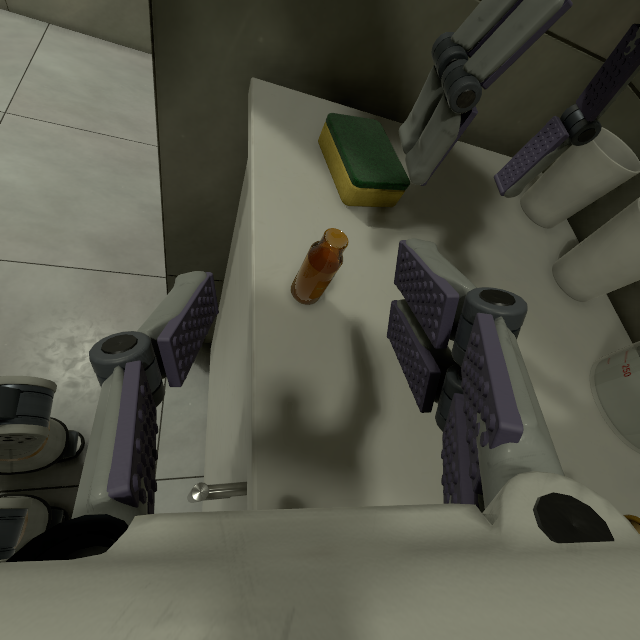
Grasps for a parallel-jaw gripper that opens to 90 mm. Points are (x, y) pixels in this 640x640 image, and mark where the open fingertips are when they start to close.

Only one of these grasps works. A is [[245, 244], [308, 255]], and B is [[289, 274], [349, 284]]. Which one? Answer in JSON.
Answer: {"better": "B", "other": "finger_hits_object"}

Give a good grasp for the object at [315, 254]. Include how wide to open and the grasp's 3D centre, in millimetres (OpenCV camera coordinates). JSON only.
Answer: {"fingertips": [[290, 250], [347, 284]], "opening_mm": 47, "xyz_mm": [0, -37, 244]}

